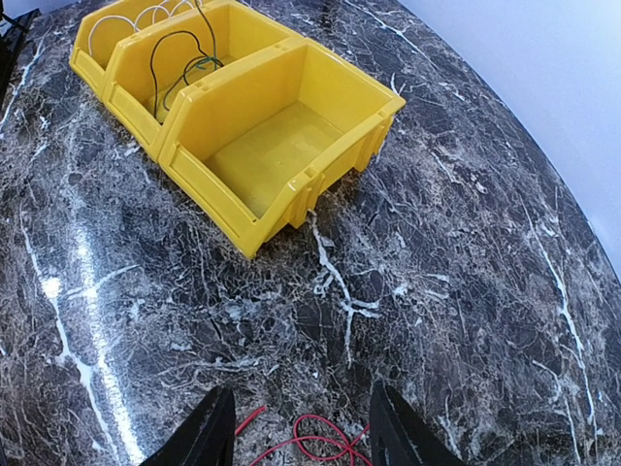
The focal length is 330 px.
Not the pixel distance, the real one: how far is the surface at [240, 409] from the surface at [336, 113], in cm?
Answer: approx. 28.0 centimeters
From this vantage point, how far off is the surface at [506, 385], in cm?
Answer: approx. 23.9 centimeters
is the surface at [132, 266] more distant from the lens than the surface at [240, 409]
Answer: yes
How far is the surface at [336, 113] from where the picture was taken, in cm?
Answer: approx. 32.0 centimeters
The surface at [132, 266] is how far from the surface at [506, 385], in cm?
Answer: approx. 34.1 centimeters
Between the surface at [103, 273] and the surface at [336, 121], how far is it, in cm?
Answer: approx. 26.4 centimeters
Compute the depth of the surface at [103, 273] in camera coordinates. [cm]
Answer: approx. 24.3 centimeters
